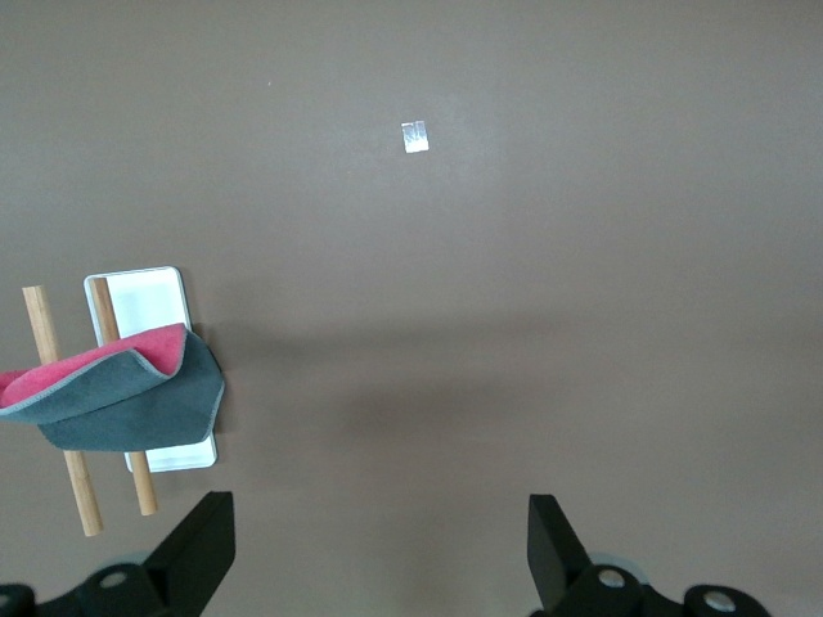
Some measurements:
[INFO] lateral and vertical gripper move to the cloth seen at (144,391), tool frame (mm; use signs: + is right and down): (-253, 40)
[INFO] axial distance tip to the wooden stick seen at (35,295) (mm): 265
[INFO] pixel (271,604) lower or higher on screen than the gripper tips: lower
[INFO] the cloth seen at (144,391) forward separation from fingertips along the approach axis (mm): 312
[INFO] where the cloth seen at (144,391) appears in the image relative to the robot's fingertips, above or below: above
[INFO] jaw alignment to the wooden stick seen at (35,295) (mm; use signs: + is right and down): (-317, -56)
